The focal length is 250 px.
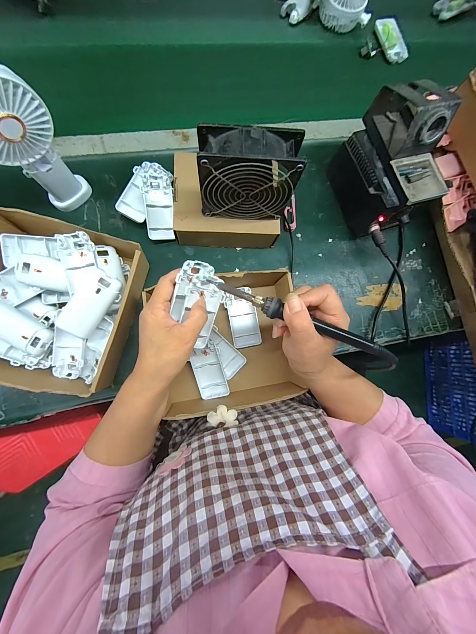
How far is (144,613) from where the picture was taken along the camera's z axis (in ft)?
0.536

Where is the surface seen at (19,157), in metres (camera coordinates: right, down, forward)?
(-0.255, -0.186, 0.288)

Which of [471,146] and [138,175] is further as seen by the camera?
[471,146]

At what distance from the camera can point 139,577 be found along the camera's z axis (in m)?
0.180

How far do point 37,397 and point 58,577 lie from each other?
239 millimetres

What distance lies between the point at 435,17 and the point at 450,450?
903 mm

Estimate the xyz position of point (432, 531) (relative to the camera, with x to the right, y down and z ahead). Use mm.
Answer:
(145, 161, 185)

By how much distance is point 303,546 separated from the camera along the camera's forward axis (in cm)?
18.0

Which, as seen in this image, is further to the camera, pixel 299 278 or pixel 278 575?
pixel 299 278

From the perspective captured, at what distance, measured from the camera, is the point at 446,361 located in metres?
1.115

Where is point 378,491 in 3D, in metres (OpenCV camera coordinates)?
(0.124, 0.154, 0.219)

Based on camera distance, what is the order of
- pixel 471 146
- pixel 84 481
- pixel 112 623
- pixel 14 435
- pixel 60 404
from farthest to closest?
pixel 14 435 > pixel 471 146 > pixel 60 404 > pixel 84 481 > pixel 112 623

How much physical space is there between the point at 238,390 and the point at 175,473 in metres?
0.159

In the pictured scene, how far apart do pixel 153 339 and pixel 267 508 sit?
0.617 feet

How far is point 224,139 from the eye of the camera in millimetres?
272

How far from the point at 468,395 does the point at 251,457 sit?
119.5cm

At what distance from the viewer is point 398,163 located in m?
0.364

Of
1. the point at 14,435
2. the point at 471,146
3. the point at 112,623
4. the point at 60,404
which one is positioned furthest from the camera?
the point at 14,435

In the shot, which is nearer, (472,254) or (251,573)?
(251,573)

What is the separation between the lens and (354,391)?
1.030 feet

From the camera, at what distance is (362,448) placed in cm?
24.2

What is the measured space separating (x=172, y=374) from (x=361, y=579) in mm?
217

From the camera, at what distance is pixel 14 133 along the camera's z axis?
262mm
